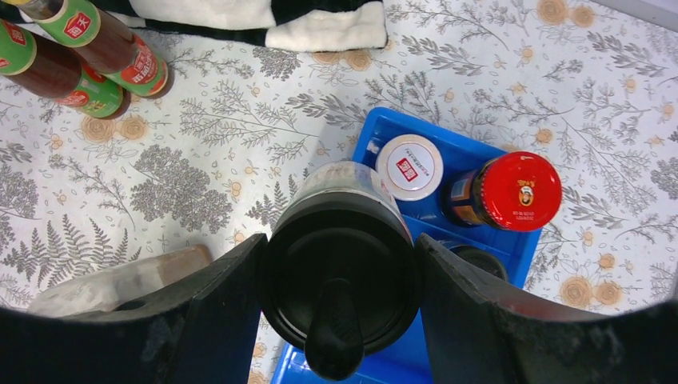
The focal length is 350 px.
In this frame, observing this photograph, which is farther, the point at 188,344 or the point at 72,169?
the point at 72,169

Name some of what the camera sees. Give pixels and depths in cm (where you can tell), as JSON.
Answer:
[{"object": "blue tray", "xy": [369, 136], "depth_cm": 33.2}, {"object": "black-capped clear shaker", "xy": [343, 272]}, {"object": "red-lidded jar", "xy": [520, 190], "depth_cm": 27.8}, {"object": "white-lidded jar", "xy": [409, 166], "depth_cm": 31.5}]

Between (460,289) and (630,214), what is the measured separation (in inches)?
18.60

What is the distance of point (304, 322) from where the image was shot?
12.6 centimetres

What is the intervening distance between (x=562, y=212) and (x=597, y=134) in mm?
109

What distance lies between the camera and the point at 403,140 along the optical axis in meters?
0.316

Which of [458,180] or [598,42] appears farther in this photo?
[598,42]

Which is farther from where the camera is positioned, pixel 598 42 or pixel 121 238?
pixel 598 42

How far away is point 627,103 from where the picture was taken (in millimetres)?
433

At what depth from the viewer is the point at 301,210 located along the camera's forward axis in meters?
0.124

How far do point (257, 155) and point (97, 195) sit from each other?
19.4 cm

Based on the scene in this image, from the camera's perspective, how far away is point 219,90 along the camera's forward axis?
0.413 m

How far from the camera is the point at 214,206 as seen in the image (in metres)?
0.407

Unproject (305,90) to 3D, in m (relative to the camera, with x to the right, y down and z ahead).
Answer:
(-0.044, -0.128, 0.417)

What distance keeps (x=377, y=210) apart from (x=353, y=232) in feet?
0.043

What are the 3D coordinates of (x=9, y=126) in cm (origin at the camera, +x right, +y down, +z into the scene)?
(-39.0, -8.1, 40.2)

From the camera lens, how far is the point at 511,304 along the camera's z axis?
7.2 centimetres

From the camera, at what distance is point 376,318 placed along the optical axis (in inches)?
4.91
